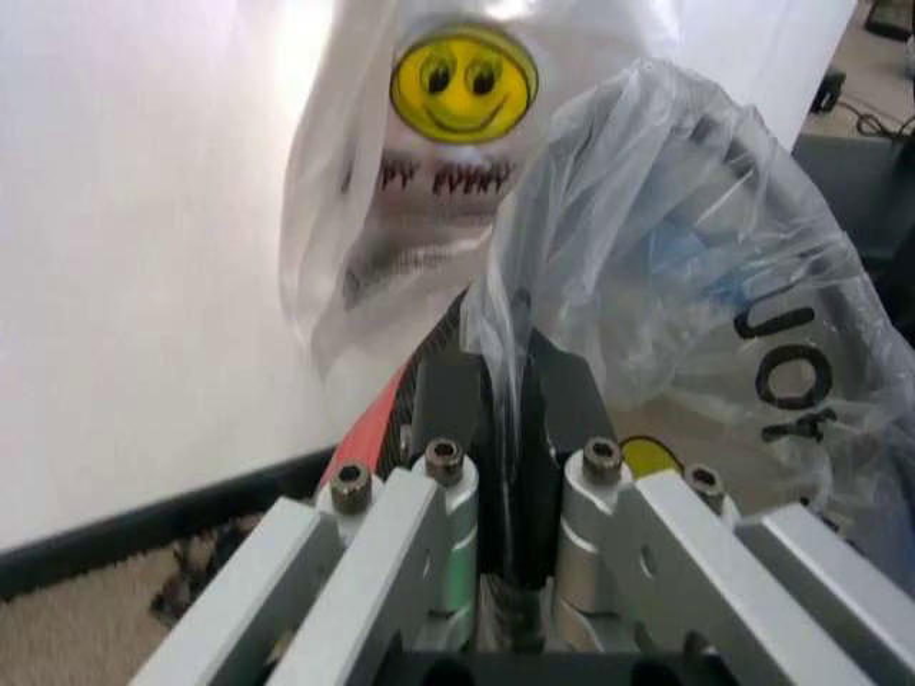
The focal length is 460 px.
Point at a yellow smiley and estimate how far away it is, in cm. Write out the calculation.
Pixel: (465, 82)
Endpoints: (391, 85), (536, 85)
Size in pixels = 536 − 391 = 145 px
True size ≈ 11.2 cm
Distance from the camera = focal length × true size ÷ size in pixels = 460 × 11.2 ÷ 145 = 35.5 cm
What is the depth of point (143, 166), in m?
0.324
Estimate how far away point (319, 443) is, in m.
0.521
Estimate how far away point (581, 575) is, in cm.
9.0
